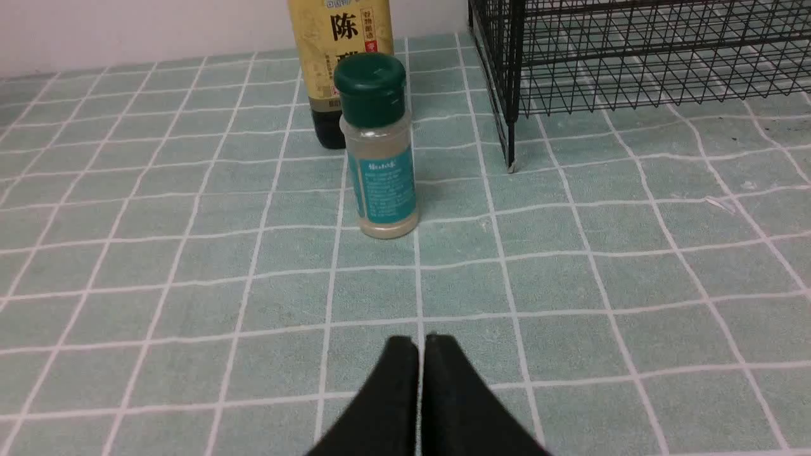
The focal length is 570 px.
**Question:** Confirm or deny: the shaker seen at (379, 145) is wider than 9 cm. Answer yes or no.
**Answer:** No.

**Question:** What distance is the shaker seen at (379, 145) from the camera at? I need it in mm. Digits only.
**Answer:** 299

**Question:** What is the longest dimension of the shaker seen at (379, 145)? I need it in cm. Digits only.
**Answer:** 10.8

